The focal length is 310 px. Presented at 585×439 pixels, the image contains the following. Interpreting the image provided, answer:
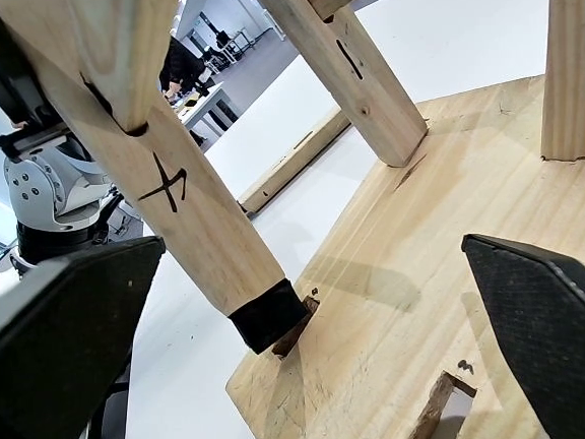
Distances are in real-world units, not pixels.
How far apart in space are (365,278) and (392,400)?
61 mm

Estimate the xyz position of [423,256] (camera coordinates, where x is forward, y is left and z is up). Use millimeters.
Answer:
(145, -62, -18)

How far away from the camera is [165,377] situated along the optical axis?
28.2 centimetres

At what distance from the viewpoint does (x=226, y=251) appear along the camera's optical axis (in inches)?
5.69

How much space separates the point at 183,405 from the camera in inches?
9.45

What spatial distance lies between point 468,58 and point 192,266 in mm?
284

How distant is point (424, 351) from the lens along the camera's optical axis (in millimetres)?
117

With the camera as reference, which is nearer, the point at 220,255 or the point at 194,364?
the point at 220,255

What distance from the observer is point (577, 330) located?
53mm

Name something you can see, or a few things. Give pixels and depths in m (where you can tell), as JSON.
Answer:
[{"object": "drawn cross", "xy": [165, 181], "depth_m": 0.136}, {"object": "dark band", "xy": [264, 314]}]

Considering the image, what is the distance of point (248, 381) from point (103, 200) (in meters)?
0.220

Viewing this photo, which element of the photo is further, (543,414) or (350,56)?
(350,56)

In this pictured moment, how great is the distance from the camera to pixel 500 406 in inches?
3.61

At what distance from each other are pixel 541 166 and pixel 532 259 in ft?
0.308

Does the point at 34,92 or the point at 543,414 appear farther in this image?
the point at 34,92

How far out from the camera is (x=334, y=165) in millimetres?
316

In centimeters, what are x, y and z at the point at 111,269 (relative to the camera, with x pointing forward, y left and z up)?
(7.4, 4.2, -1.2)

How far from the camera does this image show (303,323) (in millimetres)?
169
